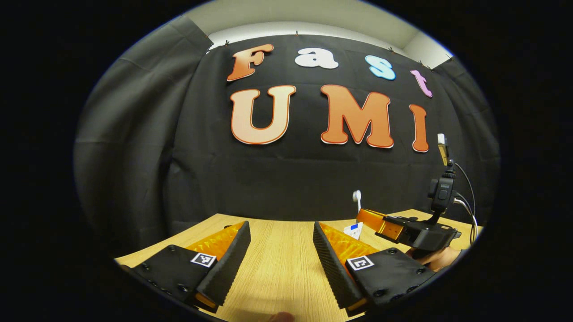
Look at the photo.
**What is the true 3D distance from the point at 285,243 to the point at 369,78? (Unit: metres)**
1.06

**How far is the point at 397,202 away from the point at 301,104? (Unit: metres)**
0.81

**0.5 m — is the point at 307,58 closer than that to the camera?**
No.

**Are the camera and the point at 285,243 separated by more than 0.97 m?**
No.

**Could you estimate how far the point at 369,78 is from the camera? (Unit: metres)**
0.61

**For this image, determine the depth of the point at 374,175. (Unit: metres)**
0.62

